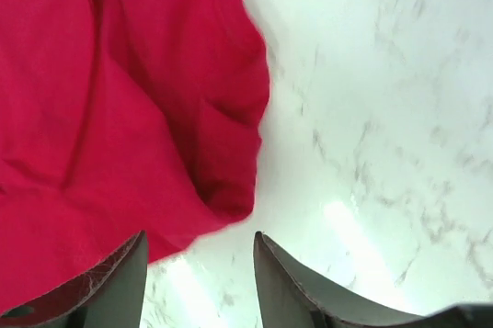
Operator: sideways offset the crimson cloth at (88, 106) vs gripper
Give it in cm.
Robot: My estimate is 8.3cm left.
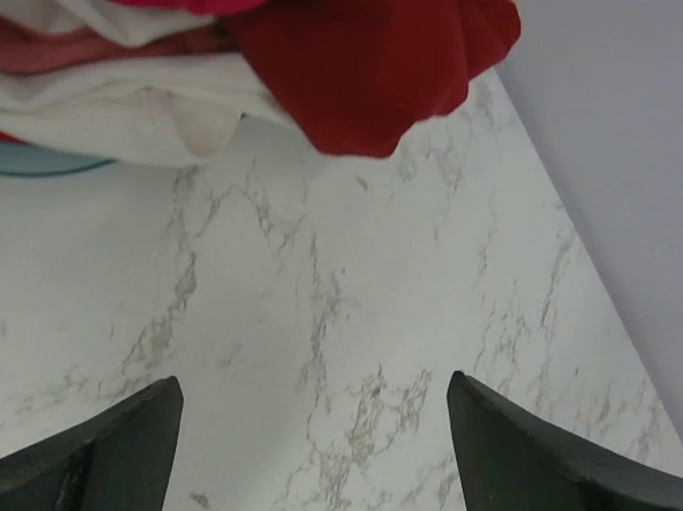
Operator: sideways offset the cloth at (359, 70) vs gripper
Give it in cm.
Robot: My estimate is 1.8cm right.
